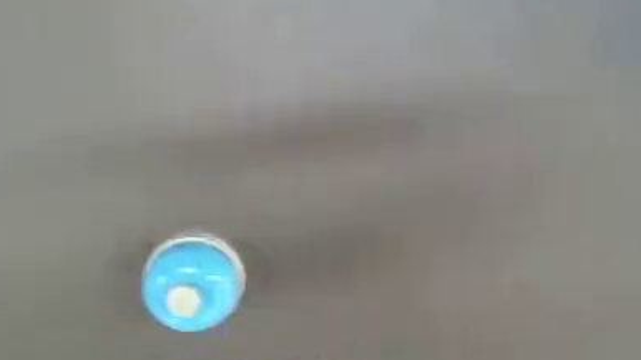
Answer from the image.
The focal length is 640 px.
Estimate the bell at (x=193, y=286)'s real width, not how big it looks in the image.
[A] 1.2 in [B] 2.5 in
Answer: [B]
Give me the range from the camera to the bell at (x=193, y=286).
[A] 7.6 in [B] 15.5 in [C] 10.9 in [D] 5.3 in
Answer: [B]
